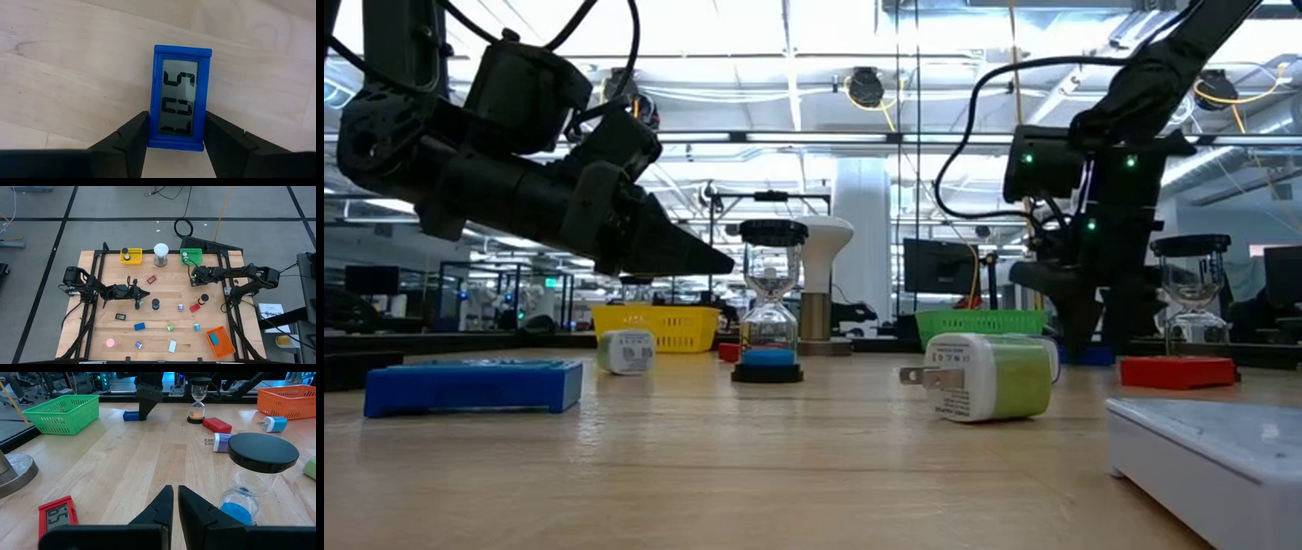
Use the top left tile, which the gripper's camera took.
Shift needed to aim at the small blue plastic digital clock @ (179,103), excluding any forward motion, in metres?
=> Right by 0.002 m, up by 0.014 m.
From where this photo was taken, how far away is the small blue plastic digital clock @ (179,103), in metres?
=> 0.097 m.
